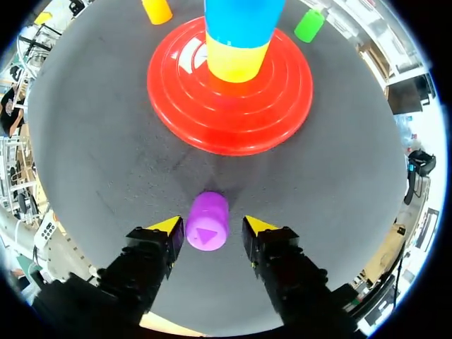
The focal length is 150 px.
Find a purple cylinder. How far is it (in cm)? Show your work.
Pixel: (206, 212)
Endpoints: (186, 221), (228, 221)
Size in the image = 228 − 186 = 42 px
Actual size ≈ 3.1 cm
Depth = focal length × actual size ÷ size in the image = 150 × 3.1 ÷ 42 = 11.1 cm
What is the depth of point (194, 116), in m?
0.119
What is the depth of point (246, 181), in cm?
14.5
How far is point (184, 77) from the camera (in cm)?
11.7
